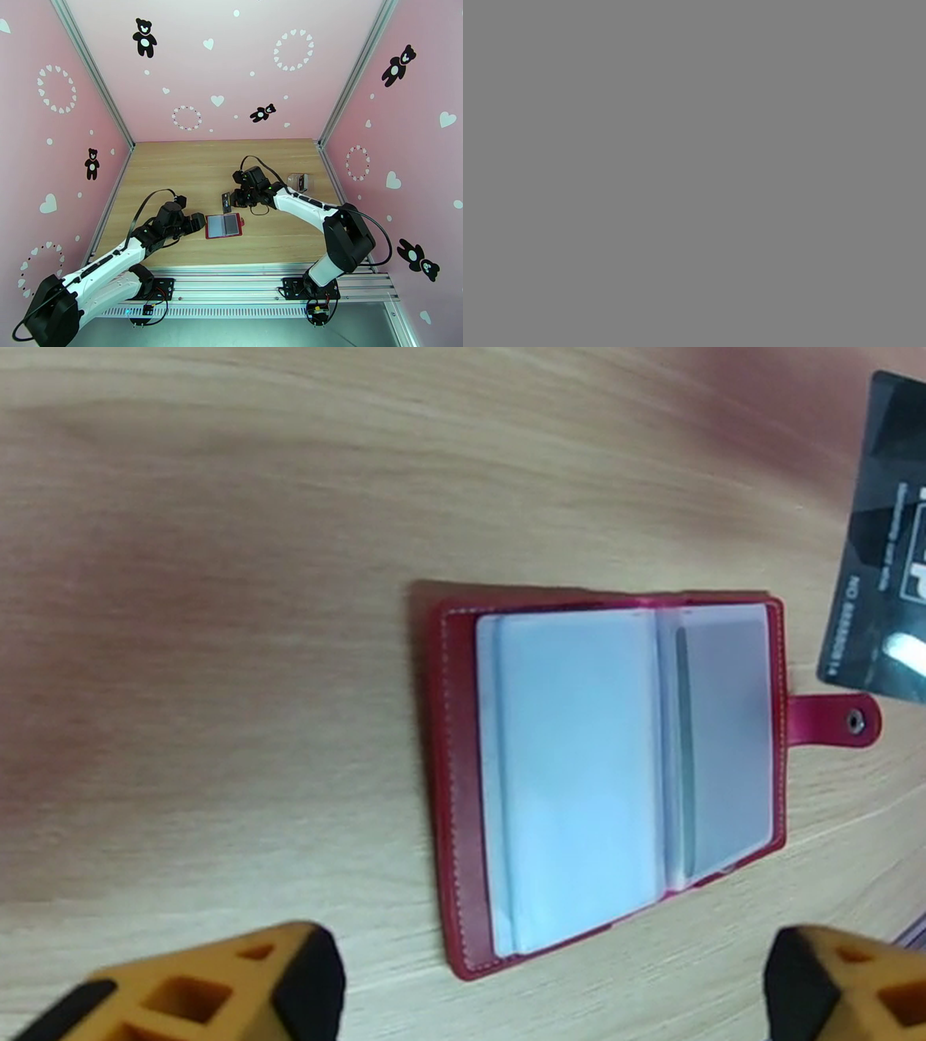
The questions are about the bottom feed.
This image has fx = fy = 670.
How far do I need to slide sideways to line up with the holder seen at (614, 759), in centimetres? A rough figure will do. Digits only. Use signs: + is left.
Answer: -2
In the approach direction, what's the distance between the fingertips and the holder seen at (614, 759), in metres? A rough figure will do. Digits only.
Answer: 0.10
